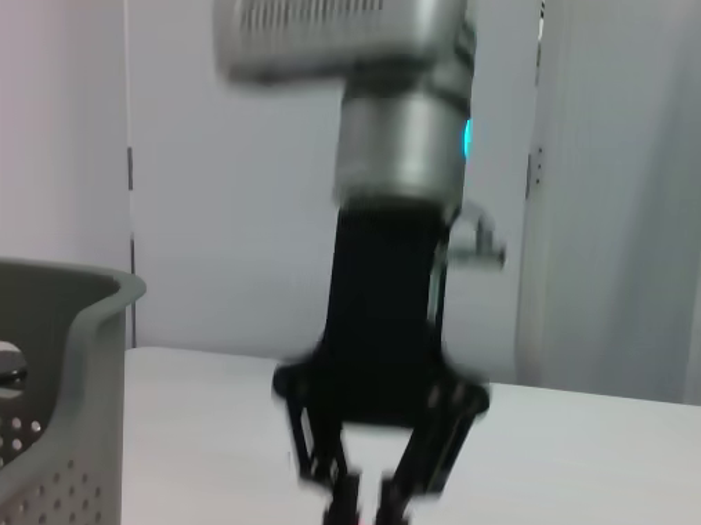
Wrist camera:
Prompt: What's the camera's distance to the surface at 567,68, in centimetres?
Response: 78.7

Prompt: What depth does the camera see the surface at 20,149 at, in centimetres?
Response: 67.9

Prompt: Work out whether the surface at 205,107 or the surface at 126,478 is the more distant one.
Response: surface at 205,107

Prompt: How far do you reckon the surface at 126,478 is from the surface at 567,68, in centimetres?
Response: 52.6

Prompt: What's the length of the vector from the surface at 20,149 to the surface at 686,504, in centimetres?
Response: 56.2

